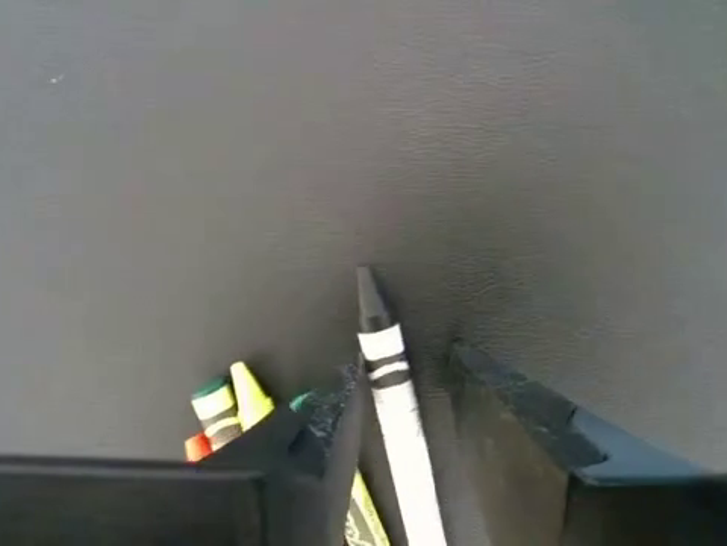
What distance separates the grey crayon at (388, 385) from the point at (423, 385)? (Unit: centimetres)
1.1 cm
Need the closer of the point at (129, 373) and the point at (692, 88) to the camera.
the point at (692, 88)
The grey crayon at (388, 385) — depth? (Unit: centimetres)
9.6 cm
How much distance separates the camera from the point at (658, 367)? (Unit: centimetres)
9.9 cm
